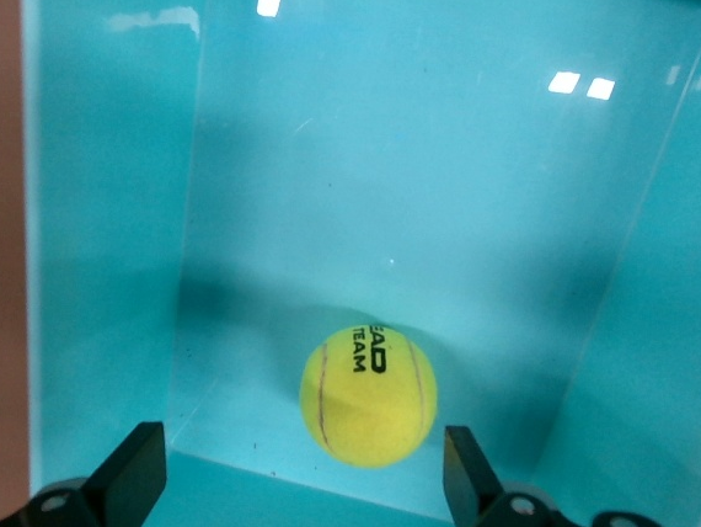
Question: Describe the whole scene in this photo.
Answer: A yellow tennis ball with black lettering rests inside a glossy light-blue container. Two black gripper fingers reach in from the bottom corners, and bright reflections show on the container's surface. A strip of brown surface is visible along the left edge.

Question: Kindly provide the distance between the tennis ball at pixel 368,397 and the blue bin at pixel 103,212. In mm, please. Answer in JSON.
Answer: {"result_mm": 128}

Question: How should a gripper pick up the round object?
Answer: Squeeze gently from opposite sides.

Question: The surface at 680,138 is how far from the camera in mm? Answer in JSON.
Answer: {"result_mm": 203}

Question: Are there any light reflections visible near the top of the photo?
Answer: Yes, bright white reflections can be seen near the top.

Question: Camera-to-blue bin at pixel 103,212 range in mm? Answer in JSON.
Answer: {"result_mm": 179}

